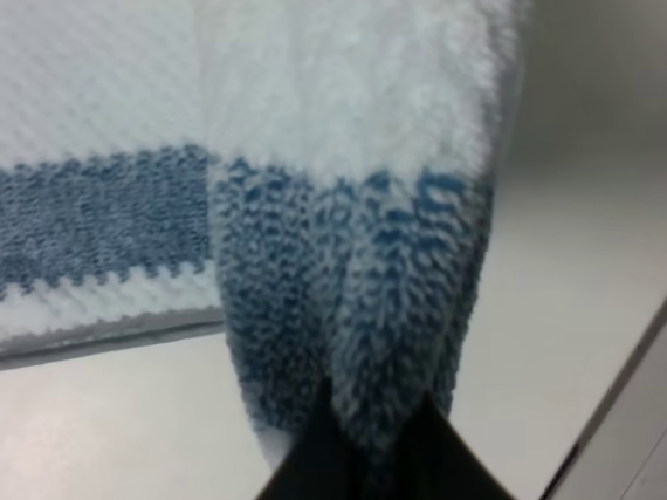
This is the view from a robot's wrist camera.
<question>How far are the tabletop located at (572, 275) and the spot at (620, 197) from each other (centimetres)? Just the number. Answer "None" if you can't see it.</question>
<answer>3.2</answer>
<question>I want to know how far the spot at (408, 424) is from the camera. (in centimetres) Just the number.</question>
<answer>10.2</answer>
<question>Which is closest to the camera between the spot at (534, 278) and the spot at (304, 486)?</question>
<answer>spot at (304, 486)</answer>
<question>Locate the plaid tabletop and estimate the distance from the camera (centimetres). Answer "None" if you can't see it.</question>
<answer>None</answer>
